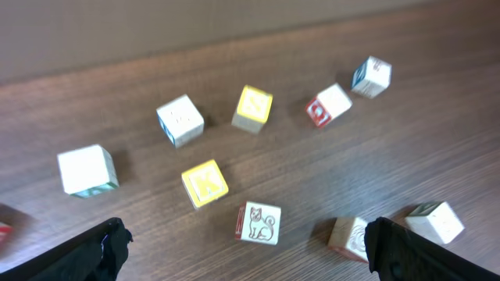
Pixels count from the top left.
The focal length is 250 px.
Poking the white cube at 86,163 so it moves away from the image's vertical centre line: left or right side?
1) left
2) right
2)
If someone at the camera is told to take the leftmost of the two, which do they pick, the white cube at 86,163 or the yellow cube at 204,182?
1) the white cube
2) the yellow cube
1)
